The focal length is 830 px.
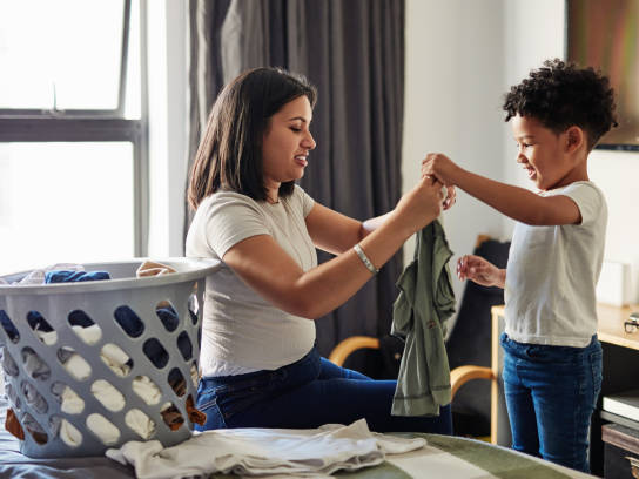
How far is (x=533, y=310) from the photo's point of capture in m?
1.78

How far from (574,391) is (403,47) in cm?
179

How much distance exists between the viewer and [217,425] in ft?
5.26

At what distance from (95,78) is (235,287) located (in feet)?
5.74

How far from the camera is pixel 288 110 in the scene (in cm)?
175

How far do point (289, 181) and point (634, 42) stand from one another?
1358mm

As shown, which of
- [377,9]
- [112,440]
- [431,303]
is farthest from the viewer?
[377,9]

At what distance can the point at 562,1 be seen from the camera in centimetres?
298

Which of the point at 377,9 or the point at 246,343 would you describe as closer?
the point at 246,343

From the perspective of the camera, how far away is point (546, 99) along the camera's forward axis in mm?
1756

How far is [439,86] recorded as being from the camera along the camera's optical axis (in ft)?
11.1

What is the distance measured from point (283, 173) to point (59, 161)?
155 cm

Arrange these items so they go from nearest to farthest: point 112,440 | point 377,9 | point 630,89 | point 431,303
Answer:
1. point 112,440
2. point 431,303
3. point 630,89
4. point 377,9

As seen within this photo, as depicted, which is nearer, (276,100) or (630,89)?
(276,100)

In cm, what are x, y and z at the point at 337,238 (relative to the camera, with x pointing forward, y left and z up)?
(206, -4, 0)

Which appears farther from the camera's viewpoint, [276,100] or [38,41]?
[38,41]

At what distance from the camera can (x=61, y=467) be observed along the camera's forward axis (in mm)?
1249

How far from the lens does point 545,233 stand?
5.88 ft

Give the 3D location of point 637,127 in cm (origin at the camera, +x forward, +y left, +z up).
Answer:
(259, -99, 35)

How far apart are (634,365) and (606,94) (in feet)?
3.42

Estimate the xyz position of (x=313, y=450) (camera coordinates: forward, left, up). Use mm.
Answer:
(1286, 10, -326)

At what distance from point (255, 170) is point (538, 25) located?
1.80 metres

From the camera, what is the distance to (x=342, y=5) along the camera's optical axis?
304 centimetres
